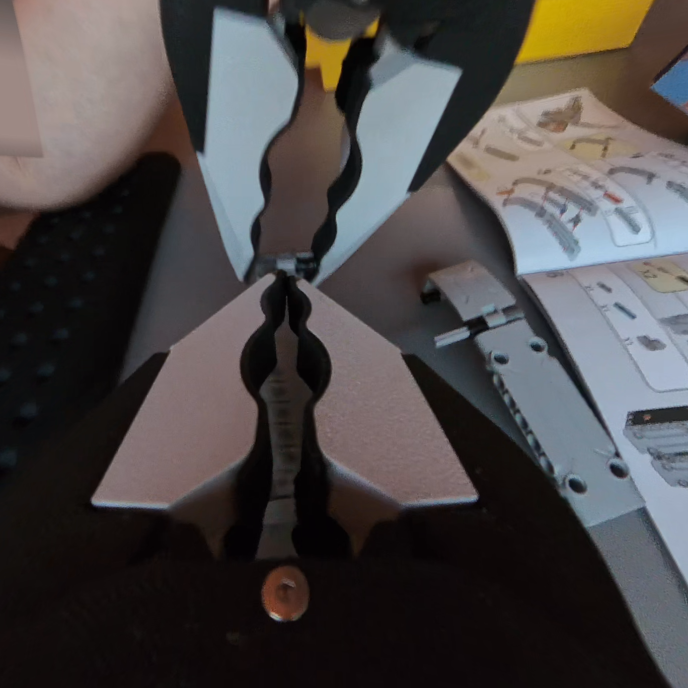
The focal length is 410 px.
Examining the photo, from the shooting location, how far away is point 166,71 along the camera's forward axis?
0.201 metres

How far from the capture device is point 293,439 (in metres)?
0.177

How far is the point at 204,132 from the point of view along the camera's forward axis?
0.114 meters

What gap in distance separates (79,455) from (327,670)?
5.2cm

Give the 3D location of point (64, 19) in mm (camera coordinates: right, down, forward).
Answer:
(-137, -160, 169)

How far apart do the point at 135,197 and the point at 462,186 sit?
22.4cm

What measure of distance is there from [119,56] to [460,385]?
0.767ft

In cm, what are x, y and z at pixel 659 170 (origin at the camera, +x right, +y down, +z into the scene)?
(16.9, -9.7, 24.0)

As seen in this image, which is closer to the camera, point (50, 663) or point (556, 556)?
point (50, 663)

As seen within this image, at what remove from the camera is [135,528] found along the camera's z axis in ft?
0.197

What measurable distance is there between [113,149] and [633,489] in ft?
0.987

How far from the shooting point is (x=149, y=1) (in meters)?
0.165

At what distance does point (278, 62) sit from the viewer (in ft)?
0.335

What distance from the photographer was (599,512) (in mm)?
152

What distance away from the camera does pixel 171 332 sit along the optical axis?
0.214 meters

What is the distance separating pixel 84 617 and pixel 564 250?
23.6 cm

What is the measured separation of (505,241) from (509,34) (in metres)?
0.142

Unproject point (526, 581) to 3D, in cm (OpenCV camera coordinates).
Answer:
(2.4, 3.1, 6.1)

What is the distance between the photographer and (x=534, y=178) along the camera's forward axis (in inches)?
9.70
